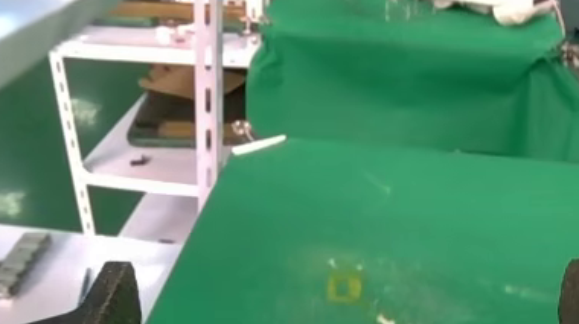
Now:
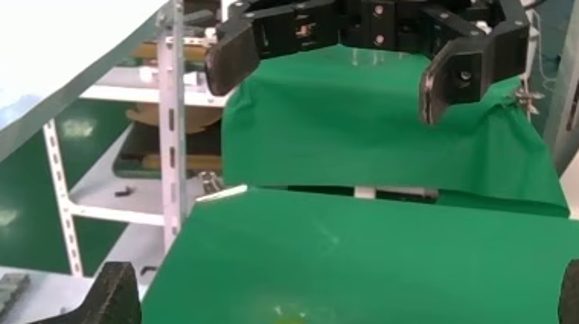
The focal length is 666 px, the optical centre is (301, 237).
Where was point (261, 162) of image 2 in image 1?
[293, 119]
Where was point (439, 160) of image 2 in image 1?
[476, 120]
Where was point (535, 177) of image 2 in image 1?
out of view
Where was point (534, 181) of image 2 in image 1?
out of view
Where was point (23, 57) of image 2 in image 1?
out of view
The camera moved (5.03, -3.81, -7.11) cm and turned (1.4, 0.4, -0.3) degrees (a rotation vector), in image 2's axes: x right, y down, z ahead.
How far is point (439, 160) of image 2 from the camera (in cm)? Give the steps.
Same point in image 1: (476, 120)
Lens distortion: small
Without the rotation = (476, 120) rotated by (-1.4, -0.4, 0.3) degrees = (471, 138)
Parallax in x = 471 − 439 = 32 px
Pixels from centre = 471 − 301 = 170 px
Depth = (focal length × move right − pixels from centre × move ahead) / parallax = (666 × 5.03 − 170 × (-7.11)) / 32 = (3349.98 − (-1208.7)) / 32 = 4558.68 / 32 = 142.5 cm
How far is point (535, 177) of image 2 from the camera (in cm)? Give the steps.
Same point in image 1: out of view, so can't triangulate
Estimated depth ≈ 135.3 cm
